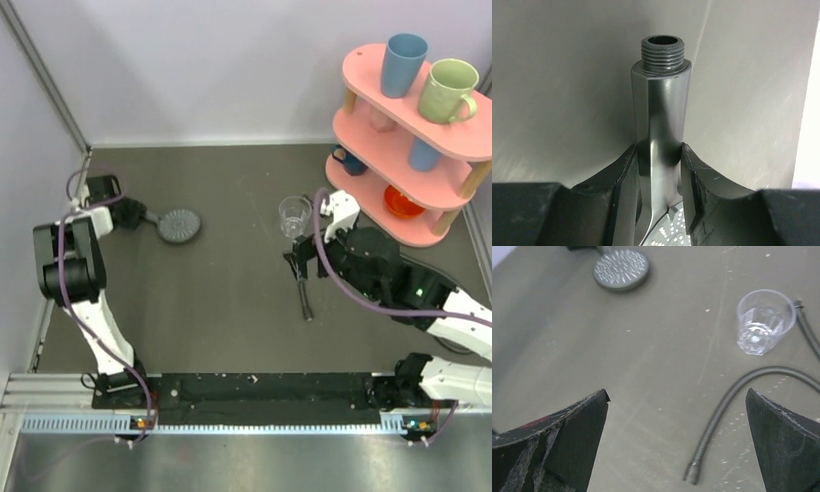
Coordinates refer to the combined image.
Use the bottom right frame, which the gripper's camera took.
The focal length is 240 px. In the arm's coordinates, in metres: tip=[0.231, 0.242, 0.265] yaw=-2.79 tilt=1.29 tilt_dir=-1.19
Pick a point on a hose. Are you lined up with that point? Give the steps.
Hose: pixel (759, 372)
Spot straight below the gripper: (695, 439)
Error right in the picture ≈ 0.112 m
Error up in the picture ≈ 0.108 m
Picture right, in the arm's axes = (cos(yaw), sin(yaw)) = (cos(-2.79), sin(-2.79)) = (-0.939, -0.344)
Picture up, in the arm's axes = (-sin(yaw), cos(yaw)) = (0.344, -0.939)
Move = error right × picture right + error up × picture up = 0.112 × (-0.939, -0.344) + 0.108 × (0.344, -0.939) = (-0.068, -0.140) m
Goal = tip + move = (0.231, 0.242) + (-0.068, -0.140) = (0.163, 0.102) m
Length of the move = √((-0.068)² + (-0.140)²) = 0.156 m
Lined up (within 0.02 m)? 0.156 ≥ 0.02, so no
